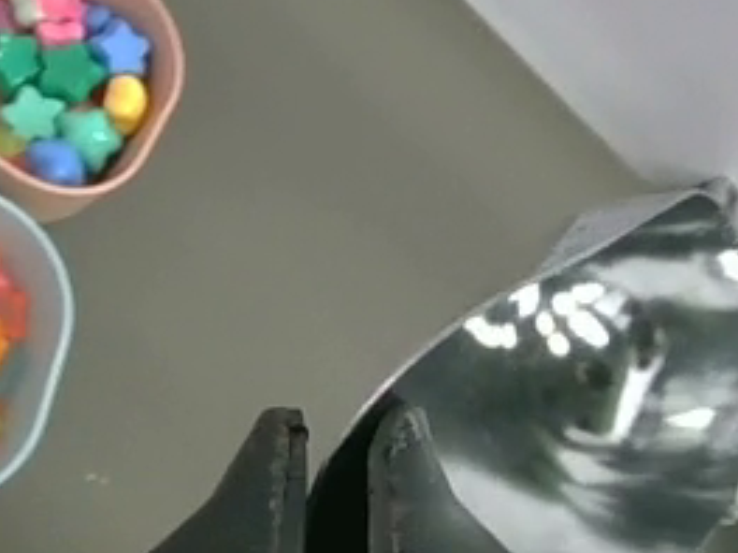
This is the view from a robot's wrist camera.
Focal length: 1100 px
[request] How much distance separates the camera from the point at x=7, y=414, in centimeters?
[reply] 35 cm from the camera.
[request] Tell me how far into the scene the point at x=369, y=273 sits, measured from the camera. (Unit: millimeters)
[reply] The point at x=369, y=273 sits about 502 mm away.
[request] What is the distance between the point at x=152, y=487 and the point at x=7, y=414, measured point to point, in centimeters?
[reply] approx 7 cm
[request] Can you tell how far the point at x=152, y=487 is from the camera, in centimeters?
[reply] It's about 40 cm away.
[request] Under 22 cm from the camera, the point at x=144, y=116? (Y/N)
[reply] N
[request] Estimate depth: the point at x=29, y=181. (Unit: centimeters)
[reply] The camera is 35 cm from the point at x=29, y=181.
